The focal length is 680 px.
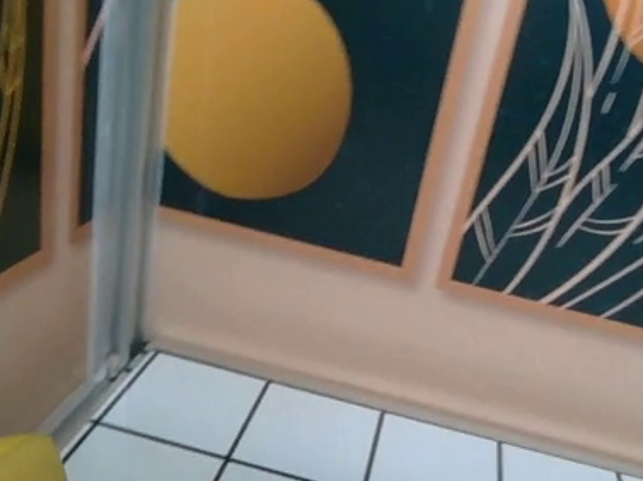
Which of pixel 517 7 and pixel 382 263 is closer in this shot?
pixel 517 7

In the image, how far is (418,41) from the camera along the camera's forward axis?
495mm

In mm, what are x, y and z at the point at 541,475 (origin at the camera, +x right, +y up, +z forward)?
(174, -185, 521)

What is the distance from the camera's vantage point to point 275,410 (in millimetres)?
548

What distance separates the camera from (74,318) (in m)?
0.575

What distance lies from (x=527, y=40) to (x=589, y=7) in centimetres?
4.7

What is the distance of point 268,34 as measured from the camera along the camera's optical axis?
0.521 metres

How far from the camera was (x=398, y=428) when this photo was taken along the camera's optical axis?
549 millimetres

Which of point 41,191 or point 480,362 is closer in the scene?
point 41,191

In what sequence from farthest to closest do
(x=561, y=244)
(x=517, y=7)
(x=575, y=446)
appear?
(x=575, y=446) > (x=561, y=244) > (x=517, y=7)

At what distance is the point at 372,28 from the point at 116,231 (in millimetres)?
269

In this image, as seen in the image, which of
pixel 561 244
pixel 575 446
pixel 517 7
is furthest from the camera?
pixel 575 446

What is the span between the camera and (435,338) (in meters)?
0.582

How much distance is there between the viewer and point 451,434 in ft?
1.808

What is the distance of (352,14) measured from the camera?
499mm

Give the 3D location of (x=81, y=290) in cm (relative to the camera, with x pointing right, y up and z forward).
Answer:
(-19.6, -4.1, 57.7)

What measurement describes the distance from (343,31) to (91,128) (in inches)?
8.08

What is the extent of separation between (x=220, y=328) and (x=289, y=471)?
0.178 m

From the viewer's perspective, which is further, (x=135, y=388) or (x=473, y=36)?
(x=135, y=388)

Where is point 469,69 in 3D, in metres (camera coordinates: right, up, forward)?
(0.111, 0.128, 0.493)

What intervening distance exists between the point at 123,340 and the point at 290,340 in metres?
0.148

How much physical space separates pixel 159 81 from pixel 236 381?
253 mm

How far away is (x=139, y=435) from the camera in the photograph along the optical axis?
502 mm
